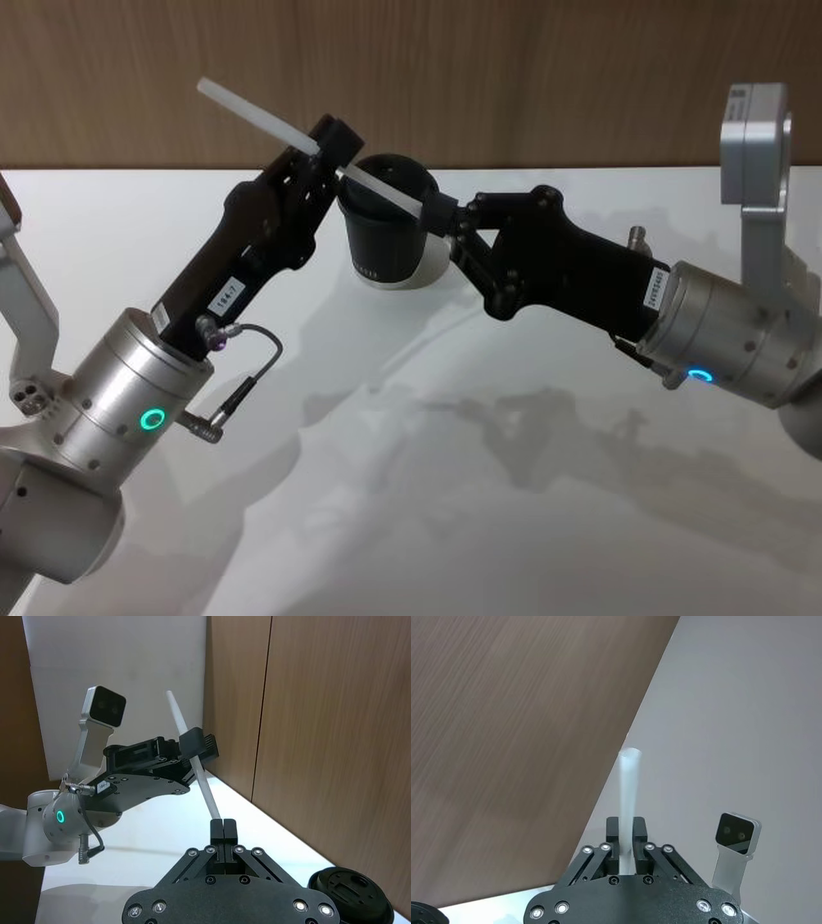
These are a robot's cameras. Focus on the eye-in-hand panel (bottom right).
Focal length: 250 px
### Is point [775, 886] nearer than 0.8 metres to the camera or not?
Yep

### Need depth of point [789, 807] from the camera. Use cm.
60.0 centimetres

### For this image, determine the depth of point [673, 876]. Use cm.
11.5 centimetres

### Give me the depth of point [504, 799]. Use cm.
51.8 centimetres

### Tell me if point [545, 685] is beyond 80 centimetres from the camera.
Nope

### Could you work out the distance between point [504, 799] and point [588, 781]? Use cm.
31.8 centimetres

